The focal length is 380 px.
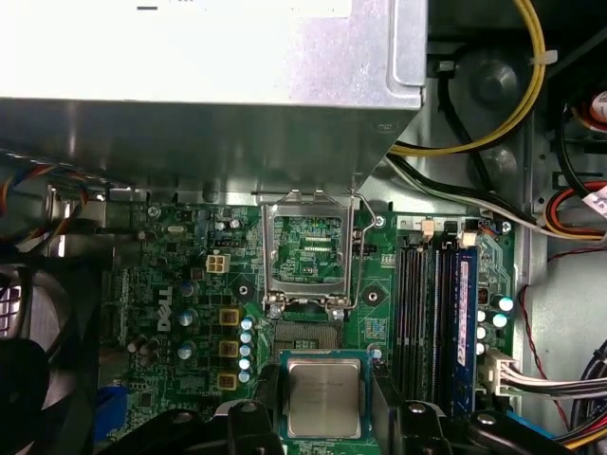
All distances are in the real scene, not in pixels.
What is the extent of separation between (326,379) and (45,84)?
134mm

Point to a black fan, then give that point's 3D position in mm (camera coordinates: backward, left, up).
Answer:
[28,371], at (-131, 97, -49)

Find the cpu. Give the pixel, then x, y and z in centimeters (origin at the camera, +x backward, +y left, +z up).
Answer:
[324, 396], at (-15.2, -0.9, -6.7)

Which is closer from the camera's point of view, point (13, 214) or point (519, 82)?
point (13, 214)

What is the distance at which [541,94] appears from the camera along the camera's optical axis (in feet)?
0.729

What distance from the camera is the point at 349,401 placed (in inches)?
5.97

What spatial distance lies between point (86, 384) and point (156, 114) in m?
0.140

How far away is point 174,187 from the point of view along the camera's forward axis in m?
0.216

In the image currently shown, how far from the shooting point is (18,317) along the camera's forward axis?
0.140m

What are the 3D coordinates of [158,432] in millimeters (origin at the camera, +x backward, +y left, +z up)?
(-94, 37, -51)

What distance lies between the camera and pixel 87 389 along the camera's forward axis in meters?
0.168

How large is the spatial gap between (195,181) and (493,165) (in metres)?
0.176

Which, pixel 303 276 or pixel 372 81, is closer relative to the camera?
pixel 372 81

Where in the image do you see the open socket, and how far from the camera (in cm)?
[305,336], 21.5 cm

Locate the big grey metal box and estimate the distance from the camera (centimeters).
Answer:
(191, 76), 8.0 centimeters

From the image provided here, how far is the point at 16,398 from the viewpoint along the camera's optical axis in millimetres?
126

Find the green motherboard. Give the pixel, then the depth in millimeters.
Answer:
(180,283), 222 millimeters

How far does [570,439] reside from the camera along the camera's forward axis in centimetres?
16.3

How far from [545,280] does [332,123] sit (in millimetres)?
202

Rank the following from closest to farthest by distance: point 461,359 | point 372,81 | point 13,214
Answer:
point 372,81, point 13,214, point 461,359

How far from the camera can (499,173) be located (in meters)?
0.228

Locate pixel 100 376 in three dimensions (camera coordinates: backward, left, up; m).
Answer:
(-0.191, 0.105, -0.074)
